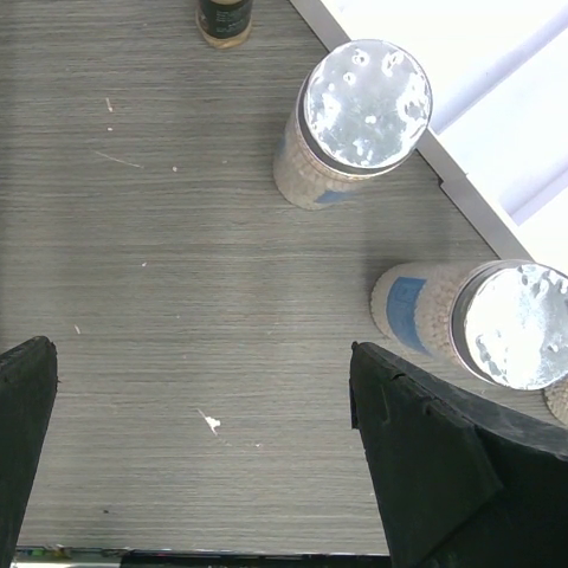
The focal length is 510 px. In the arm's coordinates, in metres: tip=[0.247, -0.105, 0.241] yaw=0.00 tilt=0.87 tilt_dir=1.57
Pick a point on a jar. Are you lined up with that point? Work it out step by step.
Jar: at (494, 316)
Going straight down, the gripper lands at: (209, 311)
Gap right in the image ≈ 0.126 m
Gap up in the image ≈ 0.004 m
Image right, in the arm's axes = (cos(yaw), sin(yaw)) = (cos(0.00), sin(0.00)) = (1.000, 0.000)
Image up, in the arm's axes = (-sin(yaw), cos(yaw)) = (0.000, 1.000)
Move = gap right × image right + gap up × image up = 0.126 × (1.000, 0.000) + 0.004 × (0.000, 1.000) = (0.126, 0.004) m
Goal = tip + move = (0.247, -0.105) + (0.126, 0.004) = (0.373, -0.101) m
Length of the move = √(0.126² + 0.004²) = 0.126 m
Lined up (within 0.02 m)? 0.126 ≥ 0.02, so no
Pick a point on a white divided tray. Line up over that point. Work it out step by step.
White divided tray: at (567, 144)
Going straight down, the gripper lands at: (209, 311)
Gap right in the image ≈ 0.254 m
Gap up in the image ≈ 0.117 m
Image right, in the arm's axes = (cos(yaw), sin(yaw)) = (cos(0.00), sin(0.00)) = (1.000, 0.000)
Image up, in the arm's axes = (-sin(yaw), cos(yaw)) = (0.000, 1.000)
Move = gap right × image right + gap up × image up = 0.254 × (1.000, 0.000) + 0.117 × (0.000, 1.000) = (0.254, 0.117) m
Goal = tip + move = (0.247, -0.105) + (0.254, 0.117) = (0.501, 0.012) m
Length of the move = √(0.254² + 0.117²) = 0.280 m
Already lined up (within 0.02 m)? 0.280 ≥ 0.02, so no
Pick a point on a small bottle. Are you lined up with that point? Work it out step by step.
Small bottle: at (226, 38)
Going straight down, the gripper lands at: (209, 311)
Gap right in the image ≈ 0.013 m
Gap up in the image ≈ 0.190 m
Image right, in the arm's axes = (cos(yaw), sin(yaw)) = (cos(0.00), sin(0.00)) = (1.000, 0.000)
Image up, in the arm's axes = (-sin(yaw), cos(yaw)) = (0.000, 1.000)
Move = gap right × image right + gap up × image up = 0.013 × (1.000, 0.000) + 0.190 × (0.000, 1.000) = (0.013, 0.190) m
Goal = tip + move = (0.247, -0.105) + (0.013, 0.190) = (0.260, 0.085) m
Length of the move = √(0.013² + 0.190²) = 0.190 m
Lined up (within 0.02 m)? 0.190 ≥ 0.02, so no
